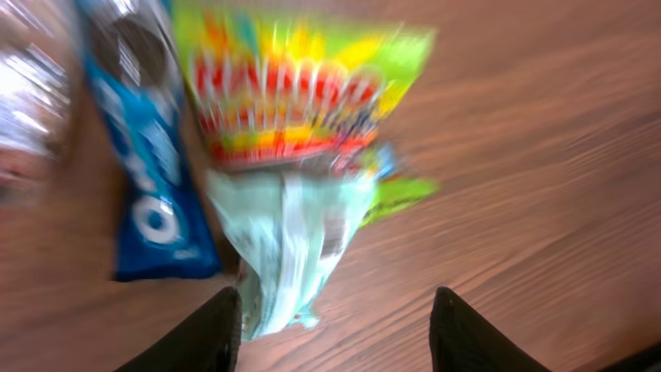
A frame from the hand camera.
Dragging a cursor across the photo from the left edge to the right edge, which would it pass first, the blue Oreo biscuit pack located at [134, 76] or the pale green packet located at [290, 215]? Answer in JSON. -> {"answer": "the blue Oreo biscuit pack"}
Suppose this photo were printed on window glass so it reads correctly from indoors. Seen from outdoors, is the pale green packet located at [290, 215] to the right or left of the blue Oreo biscuit pack located at [134, 76]? Answer in JSON. -> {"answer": "left"}
If you slide a sheet of paper down over the printed photo from its top edge, which of the pale green packet located at [290, 215] or the blue Oreo biscuit pack located at [134, 76] gets hidden first? Answer in JSON. -> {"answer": "the blue Oreo biscuit pack"}
